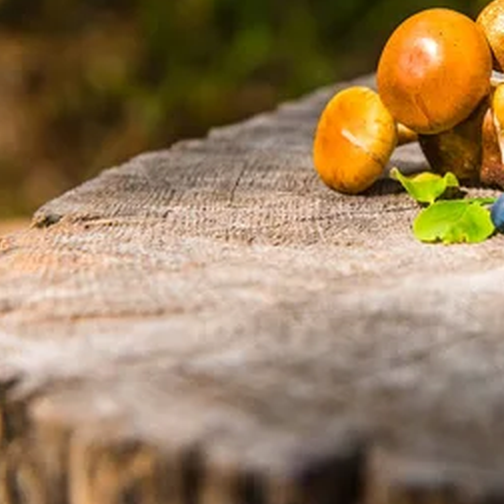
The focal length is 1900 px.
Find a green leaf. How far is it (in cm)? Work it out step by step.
Location: (455, 223)
Endpoints: (415, 225), (493, 221)
Span in pixels = √((493 - 415)² + (225 - 221)²) = 78 px
True span ≈ 1.4 cm
Depth = focal length · true span / span in pixels = 1900 · 1.4 / 78 = 34.1 cm
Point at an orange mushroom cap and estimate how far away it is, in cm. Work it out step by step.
Location: (435, 71)
Endpoints: (407, 125), (463, 15)
Span in pixels = √((463 - 407)² + (125 - 15)²) = 123 px
True span ≈ 2.4 cm
Depth = focal length · true span / span in pixels = 1900 · 2.4 / 123 = 37.1 cm
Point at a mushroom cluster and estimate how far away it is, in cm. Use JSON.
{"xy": [503, 103], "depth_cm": 37.1}
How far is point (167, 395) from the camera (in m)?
0.281
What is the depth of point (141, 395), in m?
0.281
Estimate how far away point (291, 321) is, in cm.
30.5
